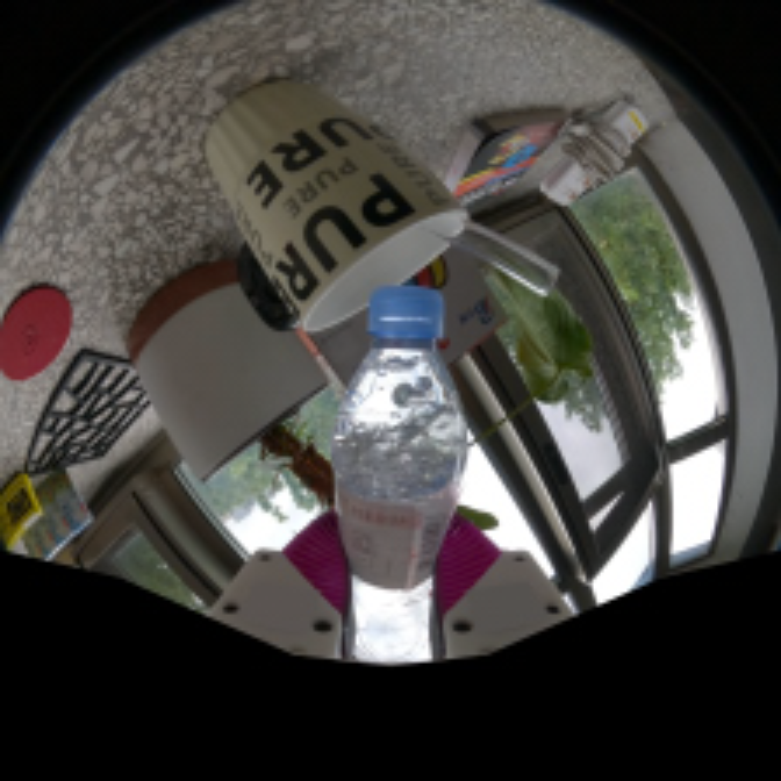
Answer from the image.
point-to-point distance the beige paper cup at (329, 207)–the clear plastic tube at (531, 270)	7.1cm
